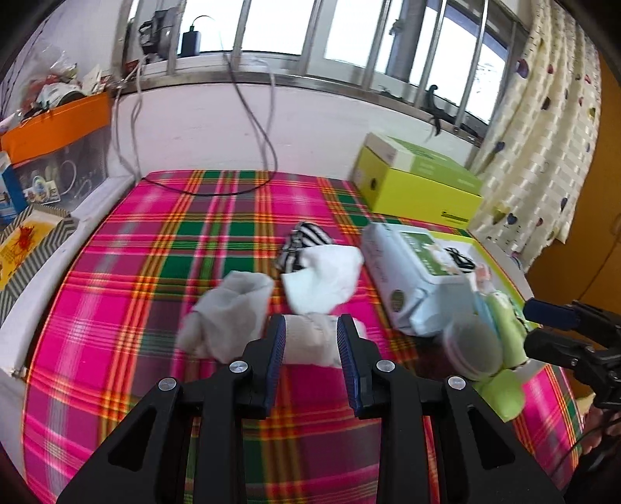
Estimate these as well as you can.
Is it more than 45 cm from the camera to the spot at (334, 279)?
No.

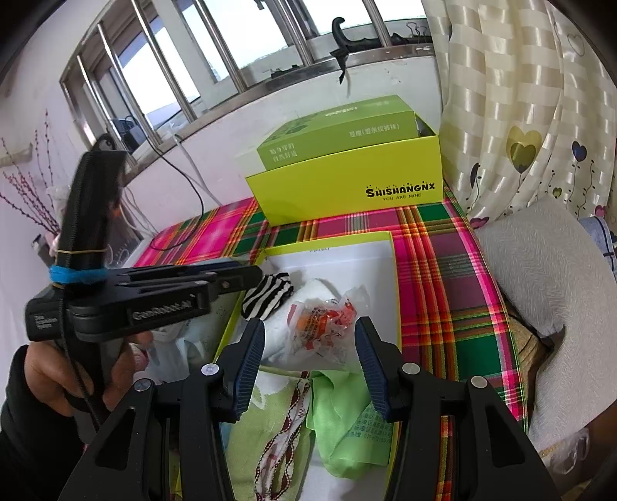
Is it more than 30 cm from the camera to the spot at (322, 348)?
No.

